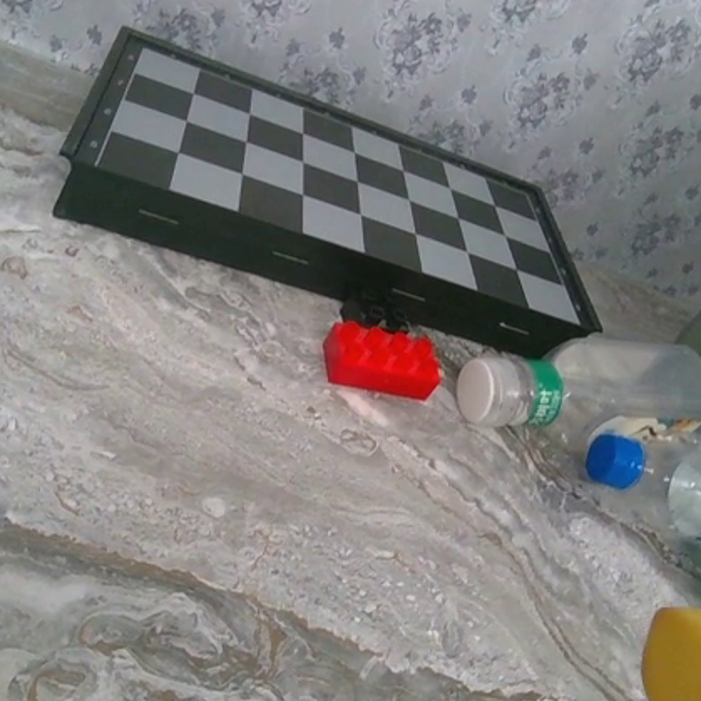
(1) Estimate the real-world distance between the blue-capped bottle @ [686, 486] and the white cap @ [492, 400]. Give it in centimetres. Leave out the unit.
Solution: 12.1
(2) Estimate the real-world distance between the white-capped bottle @ [601, 383] and the red block @ [367, 358]. Give it in centimetres. Leave out the unit.
Solution: 14.1
(3) Find the distance between the white-capped bottle @ [601, 383] and the camera. Give it in centimetres. Leave out the unit.
Solution: 38.4
(4) Could you tell me the width of the white cap (centimetres)? Leave out the unit.
Solution: 4.1
(5) Determine whether the red block is narrower than 7 centimeters. Yes or no?
Solution: yes
